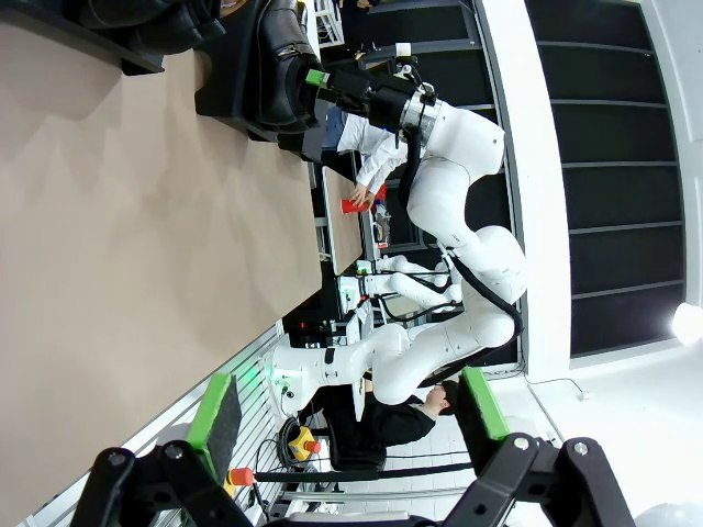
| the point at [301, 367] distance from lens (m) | 1.07 |
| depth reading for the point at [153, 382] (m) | 0.40 |
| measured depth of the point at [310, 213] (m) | 1.21 |
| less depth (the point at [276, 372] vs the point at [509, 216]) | point at [276, 372] |
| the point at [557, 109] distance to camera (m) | 3.64 |
